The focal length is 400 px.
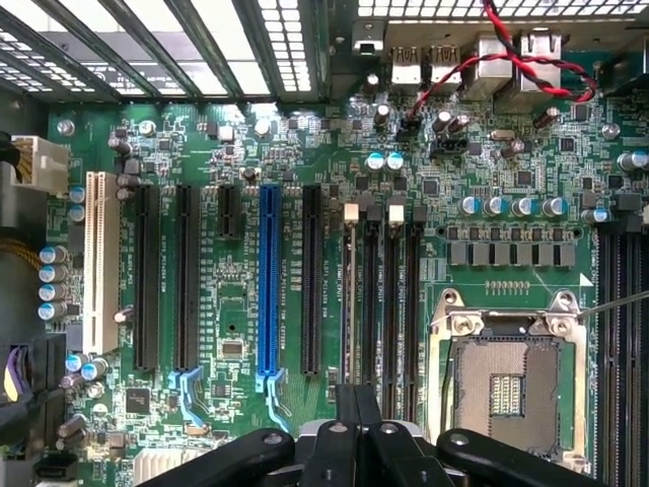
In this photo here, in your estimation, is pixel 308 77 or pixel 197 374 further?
pixel 197 374

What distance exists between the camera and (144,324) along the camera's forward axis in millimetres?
190

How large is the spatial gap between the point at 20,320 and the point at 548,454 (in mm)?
263

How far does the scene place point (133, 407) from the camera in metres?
0.199

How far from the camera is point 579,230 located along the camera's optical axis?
19.4 cm

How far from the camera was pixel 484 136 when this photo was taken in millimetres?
196

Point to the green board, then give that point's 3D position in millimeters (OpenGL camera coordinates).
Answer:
[243, 336], at (-40, -44, -199)

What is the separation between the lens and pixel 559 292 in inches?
7.63

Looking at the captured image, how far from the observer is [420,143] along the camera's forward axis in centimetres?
19.7

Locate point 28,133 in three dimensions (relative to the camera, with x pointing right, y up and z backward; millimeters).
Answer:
(-146, 57, -196)

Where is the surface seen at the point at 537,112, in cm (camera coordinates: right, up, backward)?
(10.5, 6.7, -19.4)

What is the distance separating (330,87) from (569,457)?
0.212 m

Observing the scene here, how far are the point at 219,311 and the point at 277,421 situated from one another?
0.194ft

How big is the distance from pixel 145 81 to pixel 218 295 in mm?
105

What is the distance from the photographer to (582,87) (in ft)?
0.634

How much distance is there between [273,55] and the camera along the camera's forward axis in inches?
5.97
